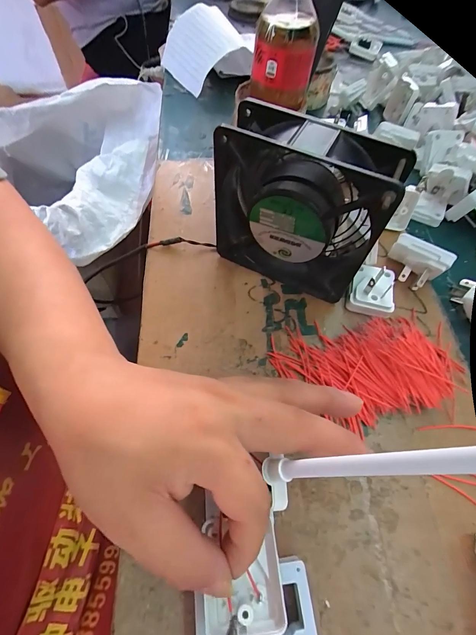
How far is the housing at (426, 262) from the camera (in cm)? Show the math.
Opposite edges: (399, 235), (449, 269)
Real size ≈ 5.3 cm
Size in the image = √((449 - 399)² + (269 - 235)²) = 60 px
Focal length ≈ 300 px
Distance = focal length × real size / size in the image = 300 × 5.3 / 60 = 26.5 cm
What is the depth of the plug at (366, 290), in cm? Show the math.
Opposite edges: (370, 265), (370, 316)
Real size ≈ 4.3 cm
Size in the image = 316 - 265 = 51 px
Distance = focal length × real size / size in the image = 300 × 4.3 / 51 = 25.3 cm
